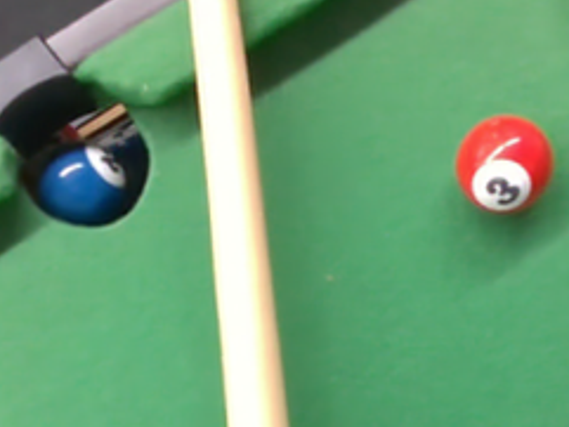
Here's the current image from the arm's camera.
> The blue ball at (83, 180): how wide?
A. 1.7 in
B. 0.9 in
B
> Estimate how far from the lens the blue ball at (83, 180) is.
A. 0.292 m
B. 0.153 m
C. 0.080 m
A
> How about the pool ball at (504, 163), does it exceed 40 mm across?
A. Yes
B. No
B
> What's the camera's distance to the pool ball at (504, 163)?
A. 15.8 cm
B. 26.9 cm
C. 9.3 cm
B
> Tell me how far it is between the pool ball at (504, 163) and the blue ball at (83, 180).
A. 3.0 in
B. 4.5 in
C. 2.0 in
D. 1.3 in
B
